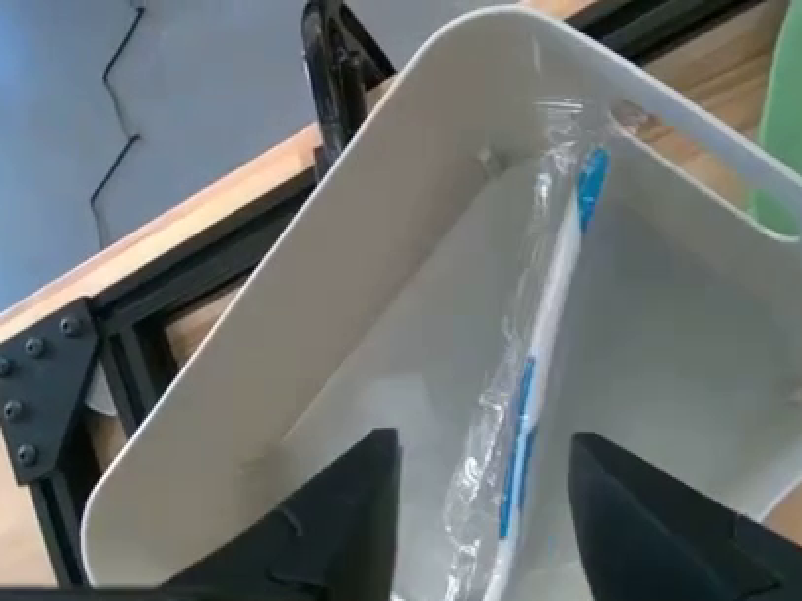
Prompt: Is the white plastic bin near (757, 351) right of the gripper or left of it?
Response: right

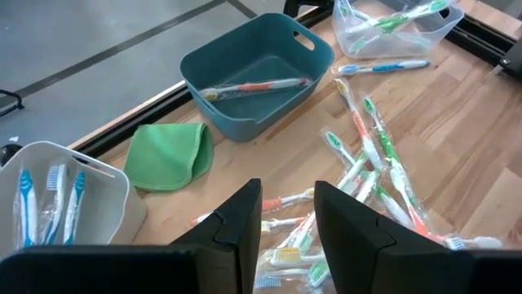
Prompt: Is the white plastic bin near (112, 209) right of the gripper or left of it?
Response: left

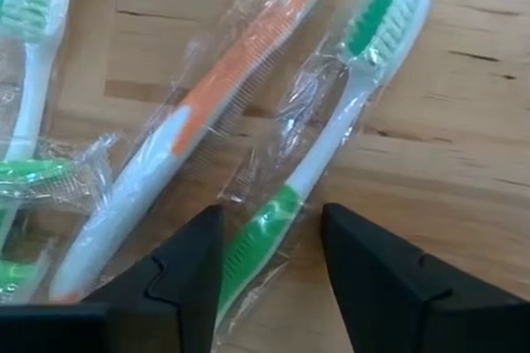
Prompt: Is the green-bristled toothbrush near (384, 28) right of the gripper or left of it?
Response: right

